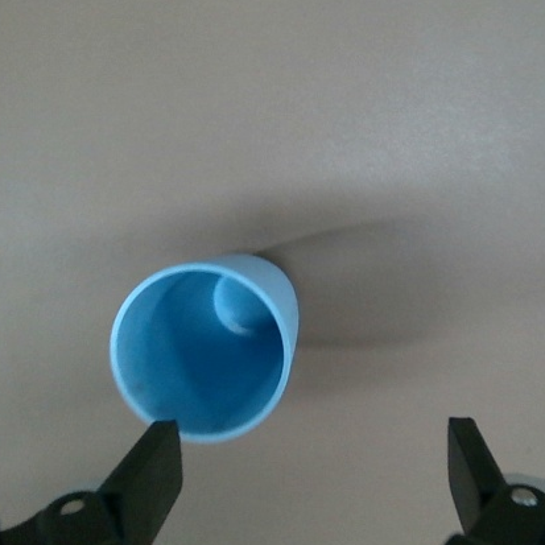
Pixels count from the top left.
(1) side-to-side offset of the small light-blue plastic cup from fingertips
[centimeters]
Solution: Left by 7.4 centimetres
(2) Estimate how much forward motion is left before the fingertips draw level with the small light-blue plastic cup. [centimeters]
Solution: 14.7 centimetres
